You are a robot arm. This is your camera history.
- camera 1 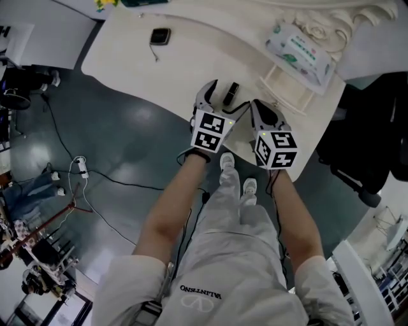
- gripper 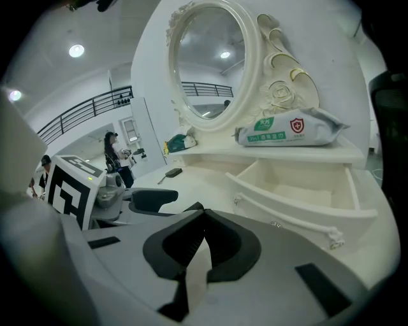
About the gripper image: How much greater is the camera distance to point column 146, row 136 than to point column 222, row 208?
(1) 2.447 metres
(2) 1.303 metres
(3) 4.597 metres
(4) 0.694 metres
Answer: (2) 1.303 metres
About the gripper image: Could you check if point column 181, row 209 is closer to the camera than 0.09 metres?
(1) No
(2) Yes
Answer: (1) No
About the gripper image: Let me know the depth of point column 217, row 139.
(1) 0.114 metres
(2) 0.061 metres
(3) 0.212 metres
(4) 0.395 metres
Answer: (4) 0.395 metres
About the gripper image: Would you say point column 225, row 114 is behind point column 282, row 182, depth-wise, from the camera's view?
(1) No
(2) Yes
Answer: (2) Yes
